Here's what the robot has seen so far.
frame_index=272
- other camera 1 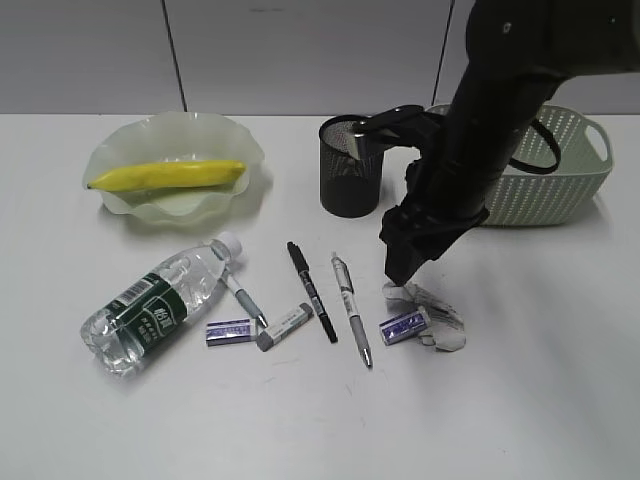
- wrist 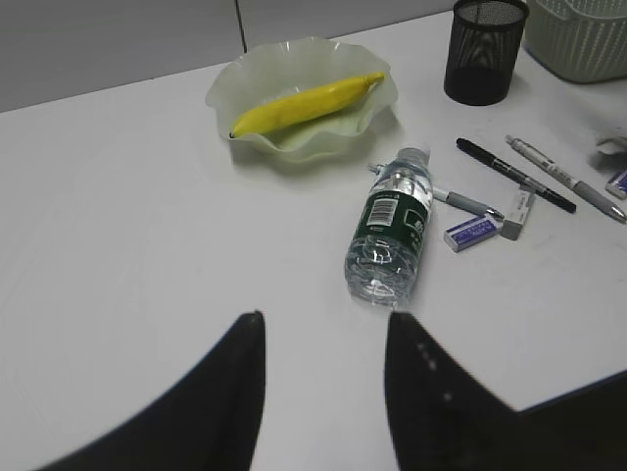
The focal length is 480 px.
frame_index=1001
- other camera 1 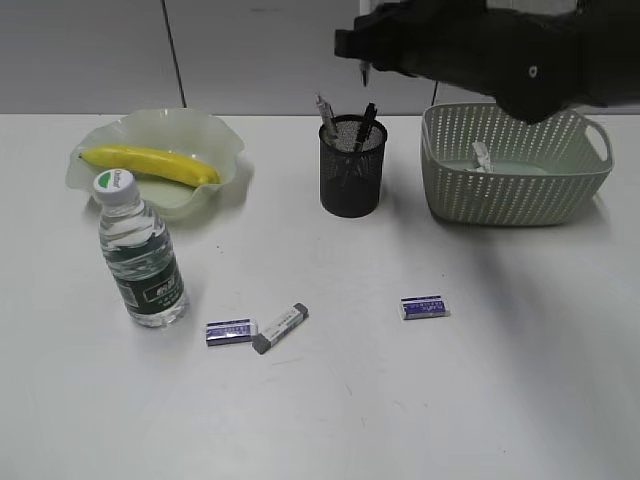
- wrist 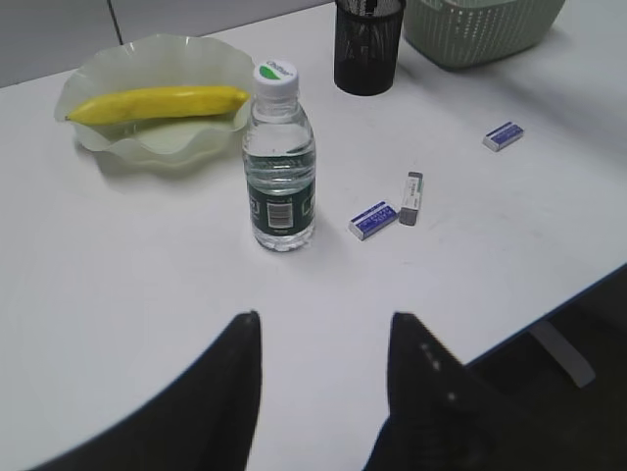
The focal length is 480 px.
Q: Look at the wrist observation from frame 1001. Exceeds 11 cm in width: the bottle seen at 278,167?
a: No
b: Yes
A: a
